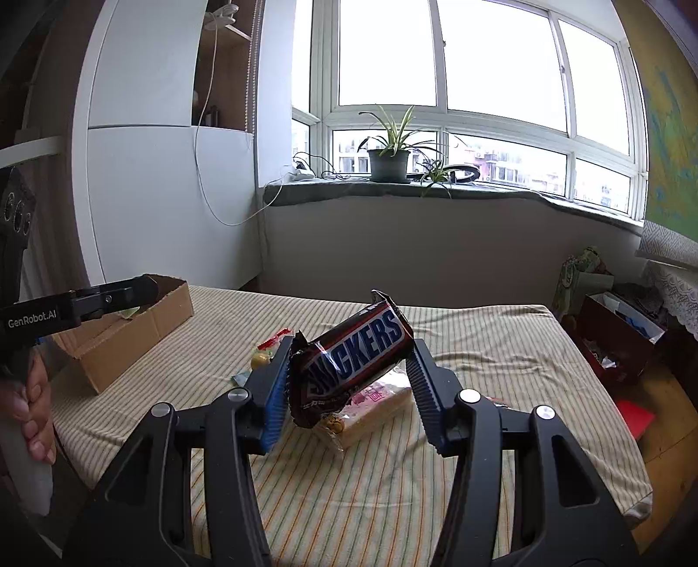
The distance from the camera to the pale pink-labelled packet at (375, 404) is 22.3cm.
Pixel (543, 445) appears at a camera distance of 4.6cm.
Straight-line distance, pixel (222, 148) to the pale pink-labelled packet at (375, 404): 76.8cm.
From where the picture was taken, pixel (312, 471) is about 18.2cm away.
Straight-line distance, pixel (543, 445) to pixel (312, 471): 20.0cm.
